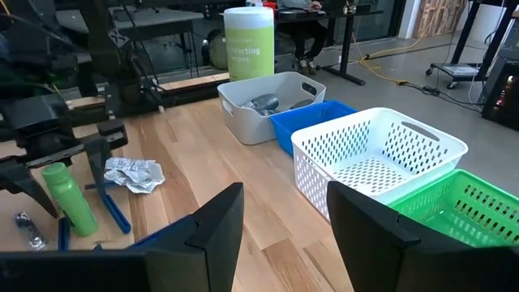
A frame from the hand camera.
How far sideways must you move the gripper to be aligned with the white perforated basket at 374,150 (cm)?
18.0 centimeters to the right

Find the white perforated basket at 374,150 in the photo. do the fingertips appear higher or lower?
Lower

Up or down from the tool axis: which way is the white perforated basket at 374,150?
Down

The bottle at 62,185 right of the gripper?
No

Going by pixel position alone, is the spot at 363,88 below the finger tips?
No

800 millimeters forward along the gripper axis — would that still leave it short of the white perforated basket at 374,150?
No

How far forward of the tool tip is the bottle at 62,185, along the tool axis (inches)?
Roughly 6.5 inches

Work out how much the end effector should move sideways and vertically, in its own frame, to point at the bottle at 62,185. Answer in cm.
24.1 centimeters to the left / 9.0 centimeters down

